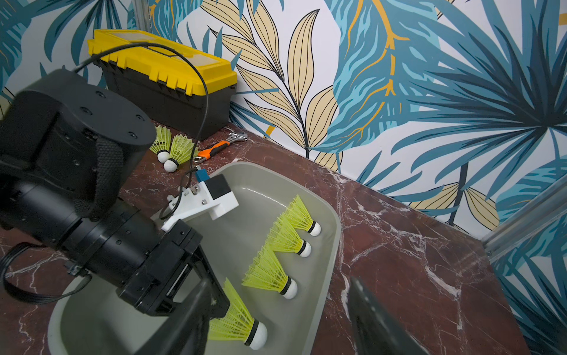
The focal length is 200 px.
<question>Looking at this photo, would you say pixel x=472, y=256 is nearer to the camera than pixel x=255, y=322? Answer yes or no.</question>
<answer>No</answer>
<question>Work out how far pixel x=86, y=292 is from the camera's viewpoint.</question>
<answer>Around 22.4 cm</answer>
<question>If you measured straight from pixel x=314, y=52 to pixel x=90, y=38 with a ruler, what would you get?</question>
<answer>Around 66.0 cm</answer>
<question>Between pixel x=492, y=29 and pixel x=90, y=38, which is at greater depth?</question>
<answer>Pixel x=90, y=38</answer>
